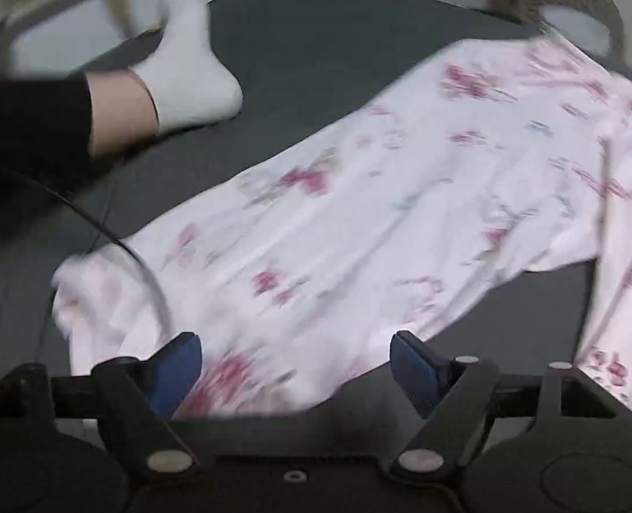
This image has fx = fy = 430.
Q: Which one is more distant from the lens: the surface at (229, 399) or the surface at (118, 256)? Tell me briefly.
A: Looks like the surface at (118, 256).
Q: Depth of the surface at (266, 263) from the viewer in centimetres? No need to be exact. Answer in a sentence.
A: The depth is 35 centimeters.
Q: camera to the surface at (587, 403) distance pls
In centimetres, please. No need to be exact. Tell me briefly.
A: Looks like 8 centimeters.
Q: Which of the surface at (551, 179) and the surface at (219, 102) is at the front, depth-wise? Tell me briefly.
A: The surface at (551, 179).
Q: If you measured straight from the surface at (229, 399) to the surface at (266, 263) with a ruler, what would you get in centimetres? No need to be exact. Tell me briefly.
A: roughly 12 centimeters
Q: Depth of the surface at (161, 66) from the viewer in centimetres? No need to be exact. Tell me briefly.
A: Estimated at 41 centimeters.
